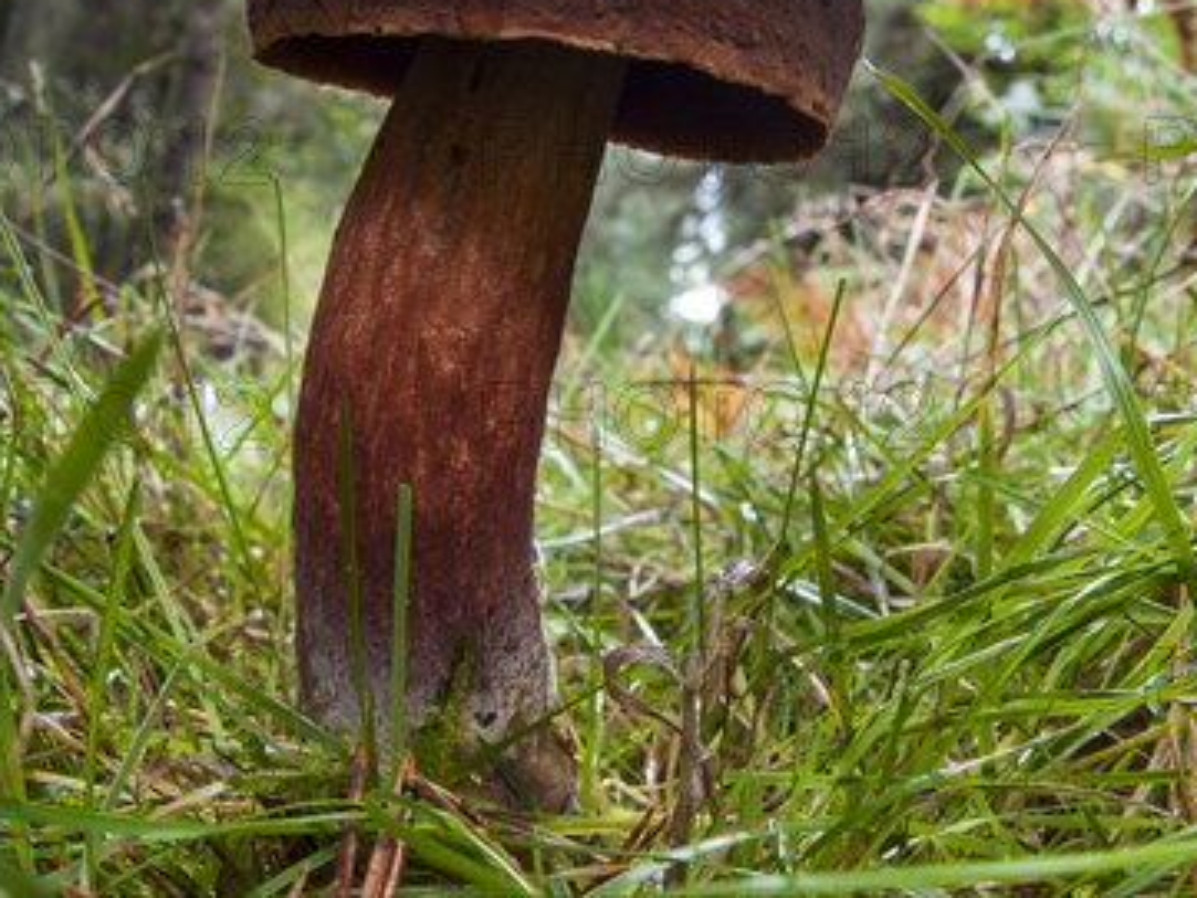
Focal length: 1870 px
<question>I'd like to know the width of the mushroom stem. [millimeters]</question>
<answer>33 millimetres</answer>
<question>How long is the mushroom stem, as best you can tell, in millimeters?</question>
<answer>101 millimetres</answer>
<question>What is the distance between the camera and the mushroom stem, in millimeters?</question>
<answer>258 millimetres</answer>
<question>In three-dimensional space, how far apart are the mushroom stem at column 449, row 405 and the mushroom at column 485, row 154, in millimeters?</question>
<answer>36 millimetres</answer>
